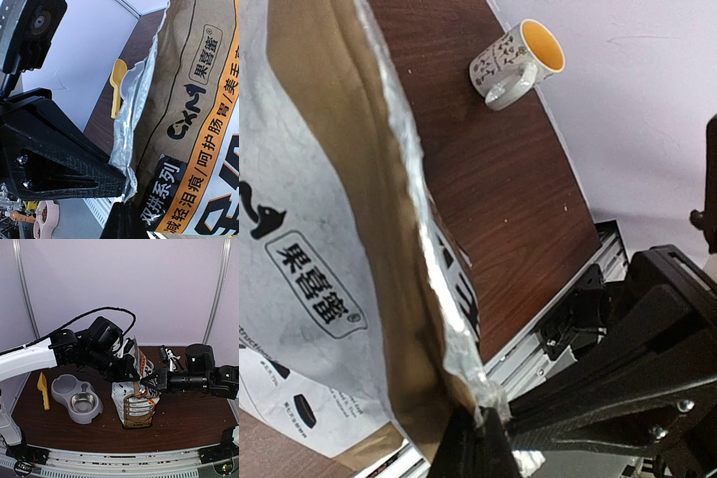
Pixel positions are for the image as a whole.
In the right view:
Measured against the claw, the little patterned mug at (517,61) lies right.
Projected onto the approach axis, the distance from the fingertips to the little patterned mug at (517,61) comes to 39 cm.
